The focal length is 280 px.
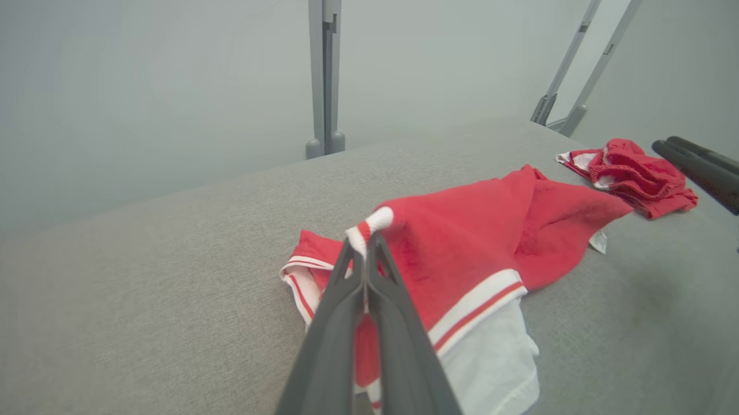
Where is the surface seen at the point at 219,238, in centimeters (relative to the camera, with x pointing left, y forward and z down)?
(15.9, 29.8, 3.3)

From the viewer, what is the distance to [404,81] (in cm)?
78.1

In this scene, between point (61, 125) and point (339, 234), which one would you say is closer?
point (339, 234)

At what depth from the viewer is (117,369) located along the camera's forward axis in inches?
7.64

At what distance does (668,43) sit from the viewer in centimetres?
82.9

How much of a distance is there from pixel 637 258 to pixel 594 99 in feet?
3.277

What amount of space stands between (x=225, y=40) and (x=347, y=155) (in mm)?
313

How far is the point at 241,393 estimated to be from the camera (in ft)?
0.623

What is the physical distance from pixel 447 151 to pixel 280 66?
0.384m

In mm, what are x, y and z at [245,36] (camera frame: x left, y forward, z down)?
(227, 525, -314)

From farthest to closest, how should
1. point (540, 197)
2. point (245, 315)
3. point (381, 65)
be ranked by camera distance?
point (381, 65)
point (540, 197)
point (245, 315)

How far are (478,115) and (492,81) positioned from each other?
0.394 feet

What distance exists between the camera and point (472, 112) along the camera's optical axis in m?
1.015

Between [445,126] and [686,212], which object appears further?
[445,126]

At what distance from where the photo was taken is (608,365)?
0.233 metres

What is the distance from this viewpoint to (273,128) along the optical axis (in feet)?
2.167

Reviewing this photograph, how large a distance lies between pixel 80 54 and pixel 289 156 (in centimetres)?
40.5

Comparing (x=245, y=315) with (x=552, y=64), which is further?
(x=552, y=64)

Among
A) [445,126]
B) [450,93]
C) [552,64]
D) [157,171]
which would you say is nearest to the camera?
[157,171]

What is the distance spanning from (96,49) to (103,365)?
1.570 ft

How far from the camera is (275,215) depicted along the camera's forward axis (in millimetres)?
328

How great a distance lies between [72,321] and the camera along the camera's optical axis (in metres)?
0.218

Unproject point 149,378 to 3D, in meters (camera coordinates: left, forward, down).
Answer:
(0.158, 0.191, 0.123)
